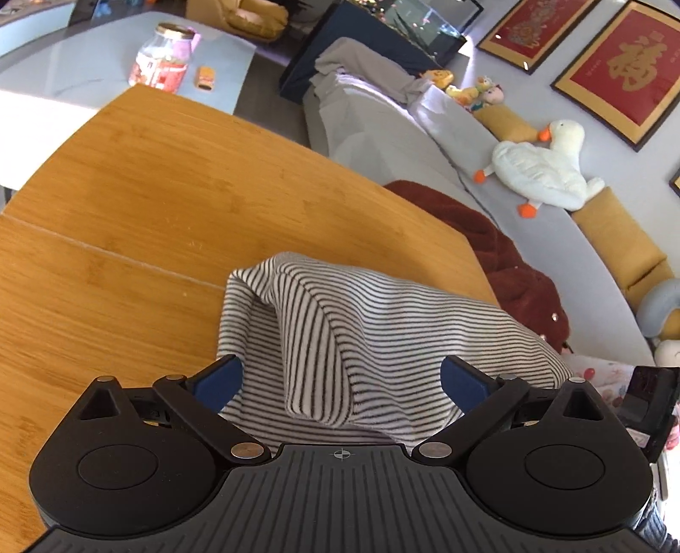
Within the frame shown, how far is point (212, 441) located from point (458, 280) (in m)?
0.416

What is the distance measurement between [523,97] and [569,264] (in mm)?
1190

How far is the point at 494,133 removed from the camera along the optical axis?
1428 millimetres

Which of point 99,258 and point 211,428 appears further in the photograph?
point 99,258

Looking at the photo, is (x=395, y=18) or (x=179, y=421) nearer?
(x=179, y=421)

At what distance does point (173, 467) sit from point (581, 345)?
1.158 meters

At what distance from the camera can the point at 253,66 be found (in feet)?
7.339

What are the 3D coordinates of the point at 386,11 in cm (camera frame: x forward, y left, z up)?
(172.9, -33.8, 195.7)

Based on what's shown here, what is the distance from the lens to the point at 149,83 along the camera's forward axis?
0.452 meters

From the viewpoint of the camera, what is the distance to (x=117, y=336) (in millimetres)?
136

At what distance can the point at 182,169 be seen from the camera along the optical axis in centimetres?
24.2

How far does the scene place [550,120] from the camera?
1293 mm

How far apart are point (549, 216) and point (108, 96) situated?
1401mm

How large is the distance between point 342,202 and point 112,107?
0.942ft

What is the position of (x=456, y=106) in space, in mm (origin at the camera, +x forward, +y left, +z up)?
(1631, -698, 1023)

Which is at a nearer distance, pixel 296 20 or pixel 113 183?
pixel 113 183

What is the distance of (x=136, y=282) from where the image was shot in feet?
0.527

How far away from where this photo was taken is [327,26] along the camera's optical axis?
5.579 feet

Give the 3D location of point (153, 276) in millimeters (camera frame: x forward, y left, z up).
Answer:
(170, 113, 0)

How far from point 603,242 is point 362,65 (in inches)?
69.33

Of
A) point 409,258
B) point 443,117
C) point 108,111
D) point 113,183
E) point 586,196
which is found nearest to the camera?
point 113,183

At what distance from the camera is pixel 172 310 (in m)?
0.166

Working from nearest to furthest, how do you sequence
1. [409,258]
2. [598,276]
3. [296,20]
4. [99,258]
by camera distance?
[99,258] → [409,258] → [598,276] → [296,20]
